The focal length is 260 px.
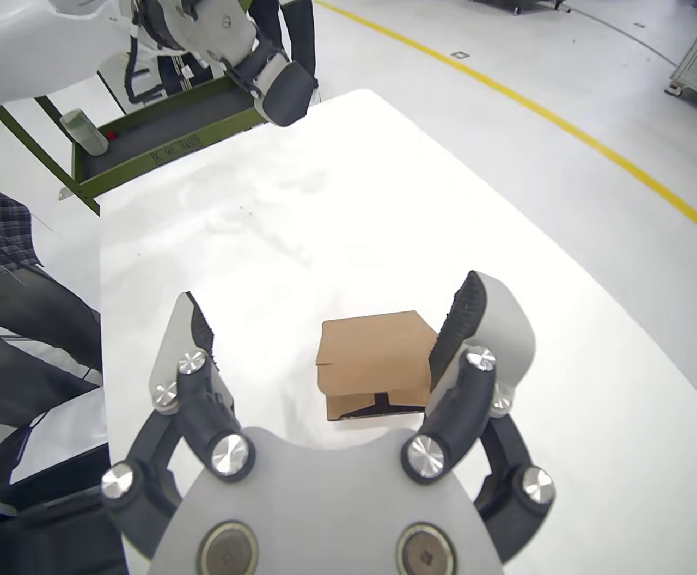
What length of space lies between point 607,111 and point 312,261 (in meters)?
2.730

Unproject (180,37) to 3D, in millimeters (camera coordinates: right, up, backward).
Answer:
(-132, 200, -203)

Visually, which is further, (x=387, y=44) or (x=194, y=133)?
(x=387, y=44)

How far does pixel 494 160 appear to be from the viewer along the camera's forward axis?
149.8 cm

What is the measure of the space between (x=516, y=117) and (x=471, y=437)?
2322 millimetres

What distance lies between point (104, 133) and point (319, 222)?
1090 millimetres

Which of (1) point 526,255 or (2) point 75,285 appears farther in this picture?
(2) point 75,285

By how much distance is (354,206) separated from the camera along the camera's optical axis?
40.0cm

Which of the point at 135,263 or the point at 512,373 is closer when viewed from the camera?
the point at 512,373

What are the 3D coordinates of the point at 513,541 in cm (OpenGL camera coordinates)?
(4.1, -6.2, -5.3)

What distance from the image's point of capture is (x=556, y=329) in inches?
11.13

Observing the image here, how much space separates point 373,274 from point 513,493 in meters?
0.286

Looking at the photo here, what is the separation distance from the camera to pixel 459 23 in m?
2.604

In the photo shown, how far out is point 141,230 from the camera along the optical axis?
1.396 ft

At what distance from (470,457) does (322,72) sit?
9.232ft

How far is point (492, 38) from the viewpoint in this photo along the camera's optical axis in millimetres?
2370

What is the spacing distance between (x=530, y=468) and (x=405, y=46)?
10.790 feet

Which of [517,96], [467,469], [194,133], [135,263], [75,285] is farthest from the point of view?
[517,96]

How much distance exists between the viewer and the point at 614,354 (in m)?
0.261

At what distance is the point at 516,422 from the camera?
24.4cm

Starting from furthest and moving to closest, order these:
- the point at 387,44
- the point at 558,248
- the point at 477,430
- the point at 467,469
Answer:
1. the point at 387,44
2. the point at 558,248
3. the point at 467,469
4. the point at 477,430

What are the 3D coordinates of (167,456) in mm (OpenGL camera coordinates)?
(-51, -54, -75)

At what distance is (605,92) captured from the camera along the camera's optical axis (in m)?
1.828
